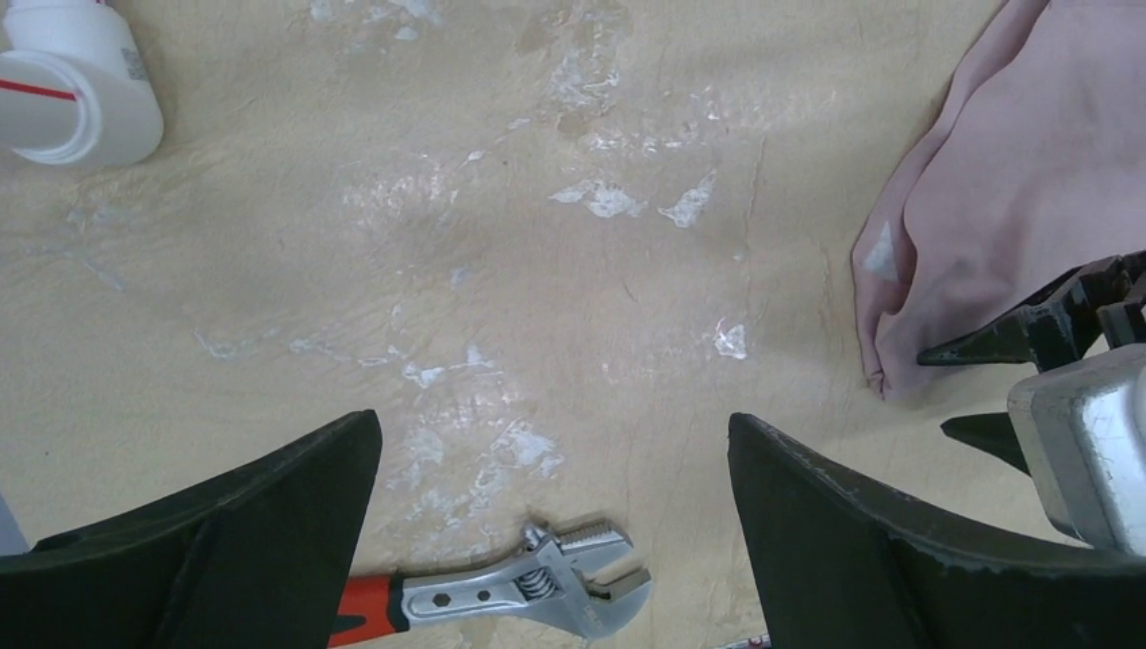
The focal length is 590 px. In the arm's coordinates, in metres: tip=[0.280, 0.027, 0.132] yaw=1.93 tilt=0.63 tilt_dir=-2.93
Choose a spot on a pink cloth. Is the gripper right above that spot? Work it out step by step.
Pink cloth: pixel (1012, 199)
Going straight down, the gripper lands at: (533, 322)
Offset right in the picture ~ 0.236 m
Offset up in the picture ~ 0.060 m
Picture right, in the arm's axes = (cos(yaw), sin(yaw)) = (cos(1.93), sin(1.93)) = (-0.352, 0.936)
Picture up, in the arm's axes = (-sin(yaw), cos(yaw)) = (-0.936, -0.352)
Move = offset right * picture right + offset up * picture up = 0.236 * (-0.352, 0.936) + 0.060 * (-0.936, -0.352) = (-0.139, 0.200) m
Goal = tip + move = (0.280, 0.027) + (-0.139, 0.200) = (0.141, 0.227) m
Length of the move = sqrt((-0.139)**2 + 0.200**2) = 0.244 m
Lined up (within 0.02 m)? 0.244 >= 0.02, so no
